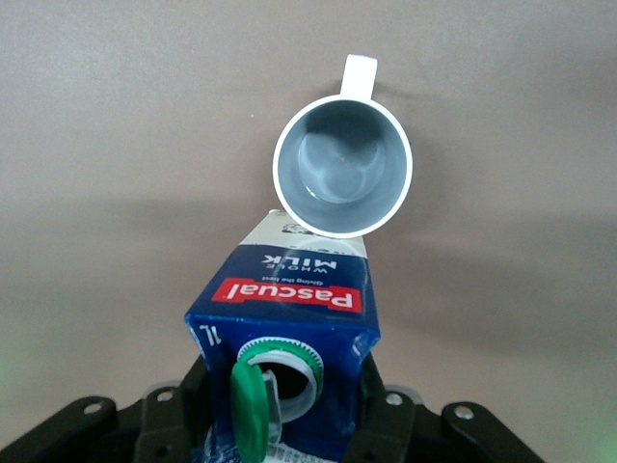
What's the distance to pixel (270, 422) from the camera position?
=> Roughly 4.8in.
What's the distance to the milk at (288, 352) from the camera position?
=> Roughly 4.8in.
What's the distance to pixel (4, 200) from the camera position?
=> Roughly 13.4in.
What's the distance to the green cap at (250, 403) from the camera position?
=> Roughly 4.6in.
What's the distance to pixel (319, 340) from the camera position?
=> Roughly 4.9in.
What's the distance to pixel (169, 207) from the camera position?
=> Roughly 13.1in.
